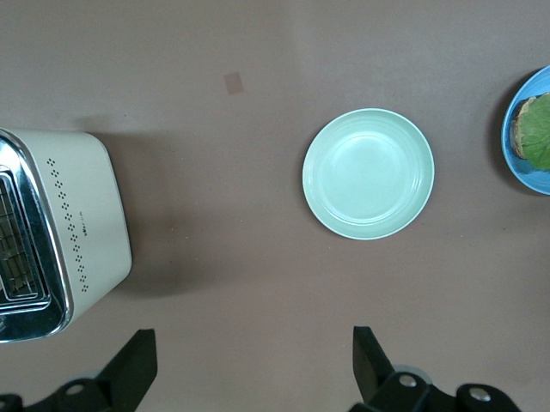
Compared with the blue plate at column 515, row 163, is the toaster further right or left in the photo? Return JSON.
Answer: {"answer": "left"}
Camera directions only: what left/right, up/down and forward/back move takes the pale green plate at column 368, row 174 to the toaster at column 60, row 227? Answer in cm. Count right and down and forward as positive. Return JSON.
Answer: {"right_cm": -39.2, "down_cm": 7.5, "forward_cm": -13.9}
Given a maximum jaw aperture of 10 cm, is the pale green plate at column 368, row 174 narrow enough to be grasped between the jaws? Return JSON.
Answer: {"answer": false}
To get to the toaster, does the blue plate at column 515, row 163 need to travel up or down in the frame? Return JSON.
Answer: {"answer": "down"}
